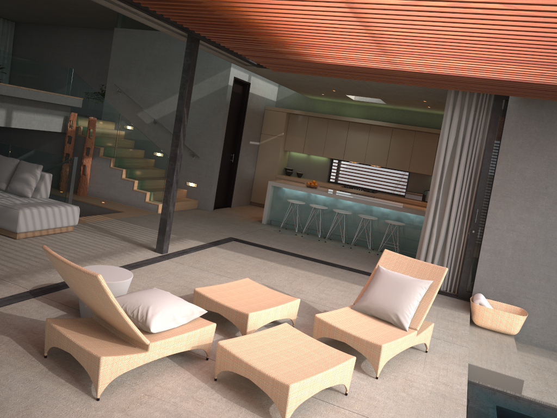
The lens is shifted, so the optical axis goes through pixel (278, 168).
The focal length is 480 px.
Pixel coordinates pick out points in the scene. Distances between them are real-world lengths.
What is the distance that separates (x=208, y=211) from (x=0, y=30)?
36.3 feet

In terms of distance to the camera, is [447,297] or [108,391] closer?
[108,391]

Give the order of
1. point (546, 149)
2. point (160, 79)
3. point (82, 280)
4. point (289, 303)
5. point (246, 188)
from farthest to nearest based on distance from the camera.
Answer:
point (246, 188), point (160, 79), point (546, 149), point (289, 303), point (82, 280)

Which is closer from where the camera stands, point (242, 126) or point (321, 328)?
point (321, 328)

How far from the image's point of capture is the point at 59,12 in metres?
13.4

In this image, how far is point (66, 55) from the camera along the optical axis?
51.2ft

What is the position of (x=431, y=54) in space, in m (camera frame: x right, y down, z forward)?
(1.40, -1.05, 4.42)

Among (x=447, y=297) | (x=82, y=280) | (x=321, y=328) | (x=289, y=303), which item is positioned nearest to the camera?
(x=82, y=280)

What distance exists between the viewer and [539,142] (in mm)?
6184

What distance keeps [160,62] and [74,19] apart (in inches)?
197

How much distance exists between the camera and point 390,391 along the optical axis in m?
3.75

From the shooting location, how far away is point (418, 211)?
883cm

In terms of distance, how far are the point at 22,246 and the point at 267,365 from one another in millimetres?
4005

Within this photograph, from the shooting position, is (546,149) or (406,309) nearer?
(406,309)

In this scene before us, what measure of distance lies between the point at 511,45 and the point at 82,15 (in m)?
12.5

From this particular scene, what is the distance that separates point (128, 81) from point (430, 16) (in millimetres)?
9359

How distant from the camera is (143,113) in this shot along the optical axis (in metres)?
11.2

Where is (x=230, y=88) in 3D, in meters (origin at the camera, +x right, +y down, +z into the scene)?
(-1.04, -1.74, 10.46)

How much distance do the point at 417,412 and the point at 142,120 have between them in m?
9.22

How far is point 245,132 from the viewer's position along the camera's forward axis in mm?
11448

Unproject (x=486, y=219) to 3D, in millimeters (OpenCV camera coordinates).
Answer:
(2859, 694, 6622)

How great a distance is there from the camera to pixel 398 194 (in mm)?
11695

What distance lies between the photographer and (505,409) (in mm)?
4410
